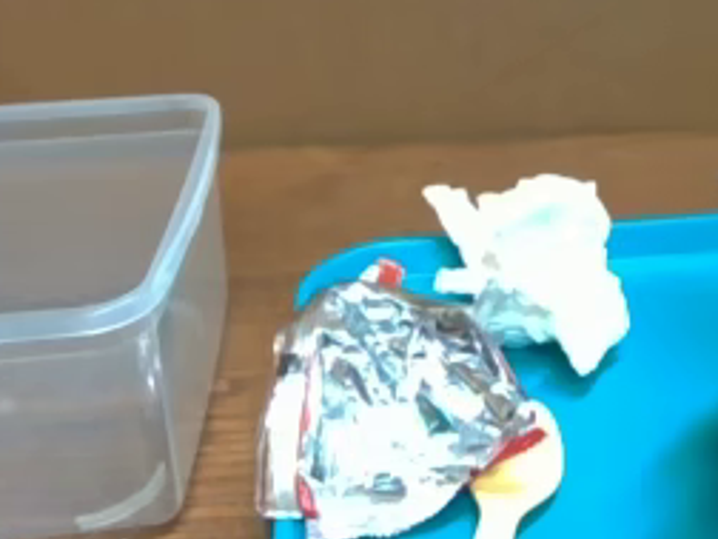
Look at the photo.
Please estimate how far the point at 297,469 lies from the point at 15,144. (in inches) 8in
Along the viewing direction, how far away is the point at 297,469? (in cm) 32cm
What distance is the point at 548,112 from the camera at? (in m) 0.60m
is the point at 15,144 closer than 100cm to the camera Yes
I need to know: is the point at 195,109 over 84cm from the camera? No
